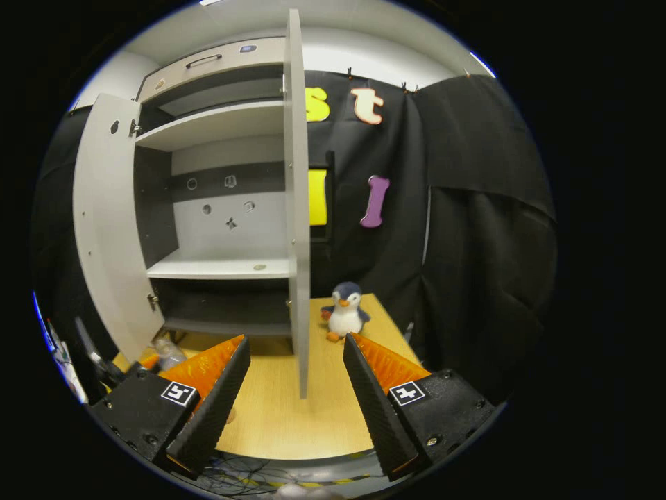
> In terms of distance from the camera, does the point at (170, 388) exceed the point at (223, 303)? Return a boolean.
false
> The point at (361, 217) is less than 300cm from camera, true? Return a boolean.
true
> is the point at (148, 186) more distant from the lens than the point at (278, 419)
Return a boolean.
true
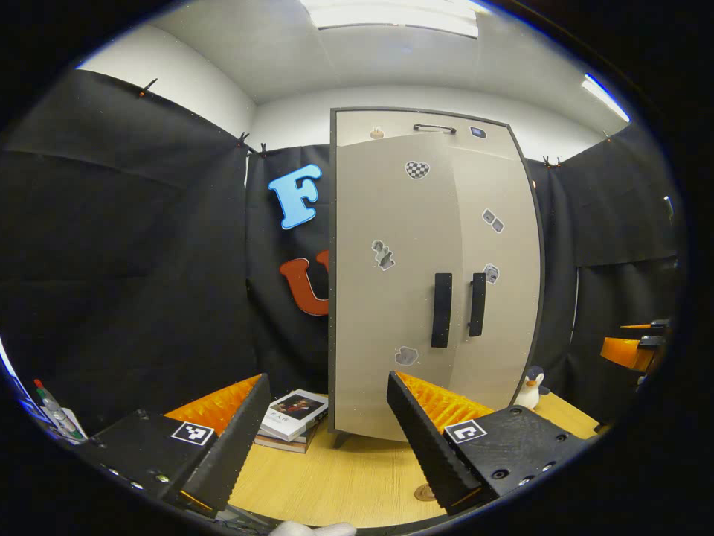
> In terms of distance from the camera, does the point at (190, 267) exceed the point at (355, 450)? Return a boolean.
true
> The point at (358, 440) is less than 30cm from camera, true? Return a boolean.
false
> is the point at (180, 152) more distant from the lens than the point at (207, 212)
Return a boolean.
false
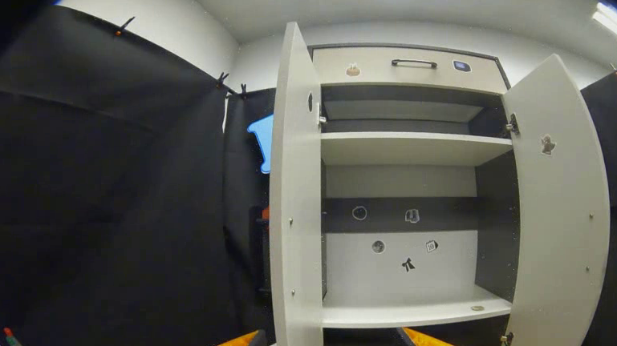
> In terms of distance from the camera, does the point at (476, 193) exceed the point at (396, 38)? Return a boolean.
false
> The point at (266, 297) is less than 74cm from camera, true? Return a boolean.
false
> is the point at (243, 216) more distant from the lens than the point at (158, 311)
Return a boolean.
true
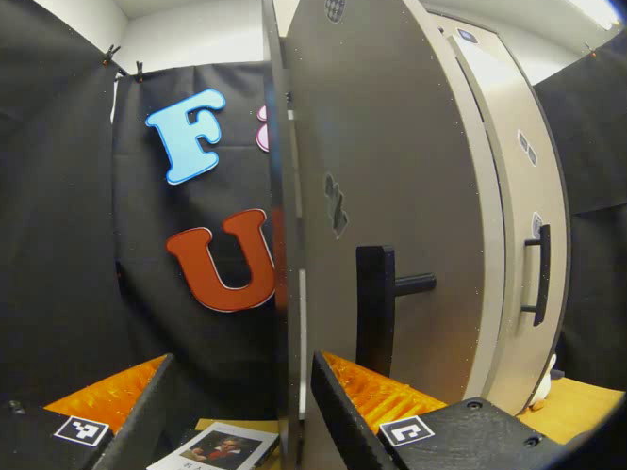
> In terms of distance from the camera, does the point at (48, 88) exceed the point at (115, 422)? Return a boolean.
true
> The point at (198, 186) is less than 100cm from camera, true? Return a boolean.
true
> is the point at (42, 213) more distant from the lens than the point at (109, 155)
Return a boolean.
false
